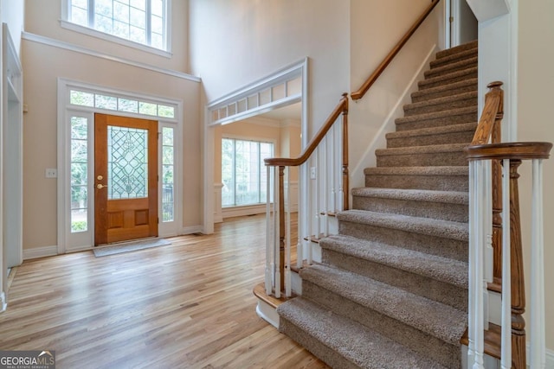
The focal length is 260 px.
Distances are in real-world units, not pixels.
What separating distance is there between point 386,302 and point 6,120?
3.37 meters

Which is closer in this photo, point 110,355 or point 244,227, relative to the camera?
point 110,355

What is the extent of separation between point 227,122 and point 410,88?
2820mm

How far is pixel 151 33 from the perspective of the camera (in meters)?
4.92

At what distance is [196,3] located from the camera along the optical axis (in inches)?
197

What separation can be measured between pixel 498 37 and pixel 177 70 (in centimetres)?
509

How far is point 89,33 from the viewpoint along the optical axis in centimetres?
425

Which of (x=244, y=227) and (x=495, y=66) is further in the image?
(x=244, y=227)

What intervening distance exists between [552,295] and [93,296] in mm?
3379

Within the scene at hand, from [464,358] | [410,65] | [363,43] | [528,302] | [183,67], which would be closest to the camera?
[464,358]

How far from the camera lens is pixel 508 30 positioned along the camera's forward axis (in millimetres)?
1497

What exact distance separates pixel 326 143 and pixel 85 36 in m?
4.49

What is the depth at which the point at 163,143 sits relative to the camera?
4.54 m

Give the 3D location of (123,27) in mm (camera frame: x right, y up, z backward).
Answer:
(-2740, 2809, -4645)

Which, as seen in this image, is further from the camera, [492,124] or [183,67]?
[183,67]

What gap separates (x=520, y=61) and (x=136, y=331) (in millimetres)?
3027

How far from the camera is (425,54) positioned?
3.40m

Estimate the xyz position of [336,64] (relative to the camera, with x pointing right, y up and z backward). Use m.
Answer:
(0.59, 1.19, -2.58)

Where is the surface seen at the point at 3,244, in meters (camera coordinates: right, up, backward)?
(-2.36, -0.51, -2.24)

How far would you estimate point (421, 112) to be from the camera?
2.90 meters

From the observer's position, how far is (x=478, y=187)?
3.42 ft

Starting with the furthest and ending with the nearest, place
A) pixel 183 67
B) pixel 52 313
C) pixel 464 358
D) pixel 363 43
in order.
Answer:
pixel 183 67
pixel 363 43
pixel 52 313
pixel 464 358

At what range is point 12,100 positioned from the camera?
3082mm
